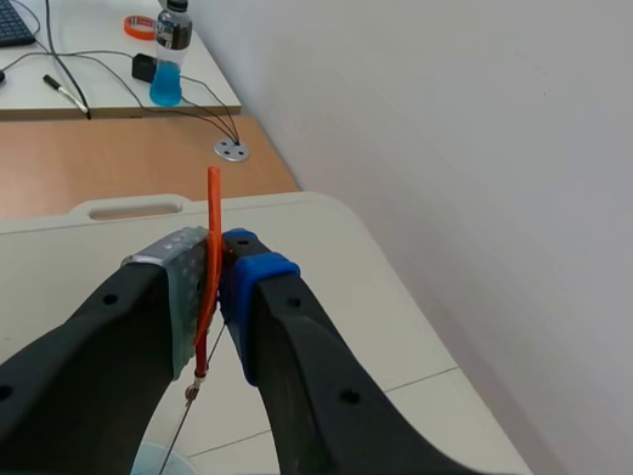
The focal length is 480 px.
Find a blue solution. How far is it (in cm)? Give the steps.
Location: (164, 90)
Opposite edges: (165, 61), (165, 106)
Apparent size = 106 - 61 = 45 px
Physical size ≈ 9.1 cm
Depth = focal length * physical size / apparent size = 480 * 9.1 / 45 = 97.1 cm
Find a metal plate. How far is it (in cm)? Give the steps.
Location: (235, 153)
Opposite edges: (215, 144), (248, 156)
Apparent size = sqrt((248 - 215)^2 + (156 - 144)^2) = 35 px
Physical size ≈ 7.2 cm
Depth = focal length * physical size / apparent size = 480 * 7.2 / 35 = 98.7 cm
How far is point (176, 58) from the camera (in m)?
0.95
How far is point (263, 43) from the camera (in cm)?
100.8
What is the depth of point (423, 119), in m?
0.67
